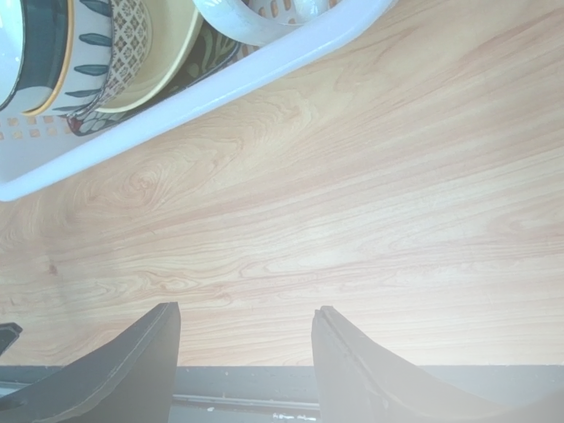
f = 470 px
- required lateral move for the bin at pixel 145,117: Left
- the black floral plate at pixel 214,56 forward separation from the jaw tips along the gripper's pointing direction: 20.2cm
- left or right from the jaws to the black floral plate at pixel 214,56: Left
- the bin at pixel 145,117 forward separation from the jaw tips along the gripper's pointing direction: 11.6cm
